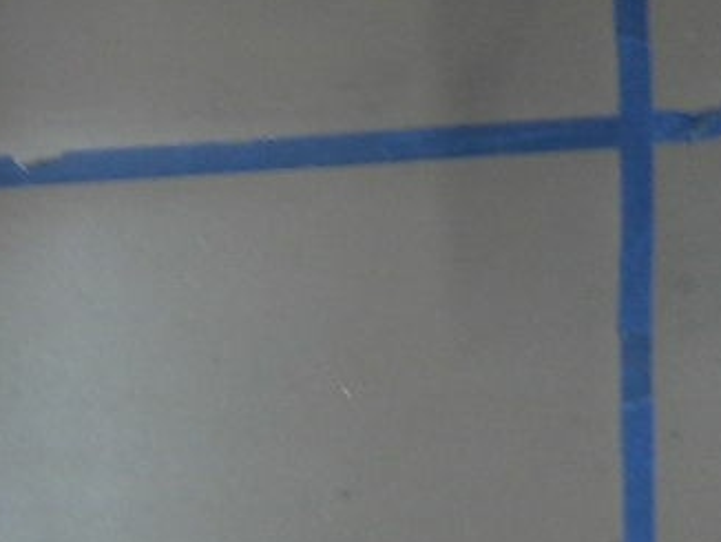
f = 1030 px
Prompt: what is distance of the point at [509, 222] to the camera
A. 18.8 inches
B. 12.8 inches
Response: B

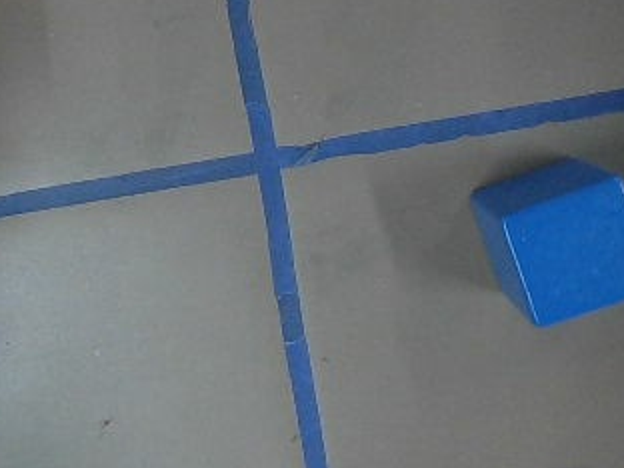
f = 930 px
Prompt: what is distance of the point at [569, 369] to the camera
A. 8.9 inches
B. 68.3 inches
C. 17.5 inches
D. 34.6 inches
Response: C

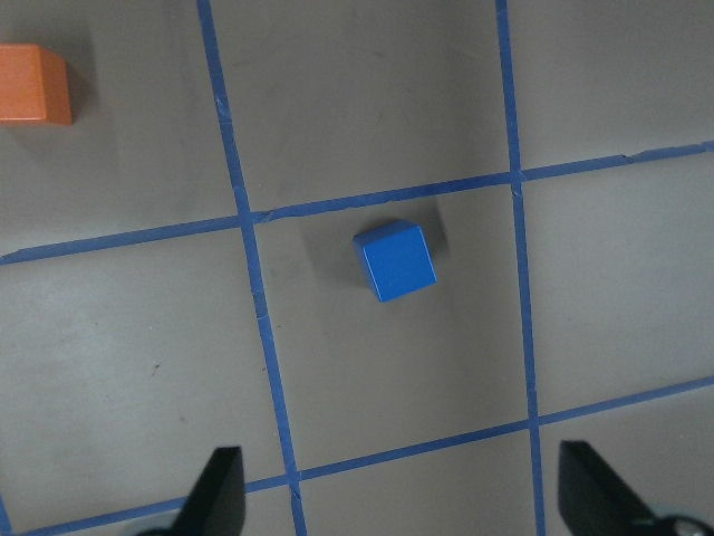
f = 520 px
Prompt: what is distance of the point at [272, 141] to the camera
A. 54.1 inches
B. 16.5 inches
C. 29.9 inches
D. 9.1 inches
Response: B

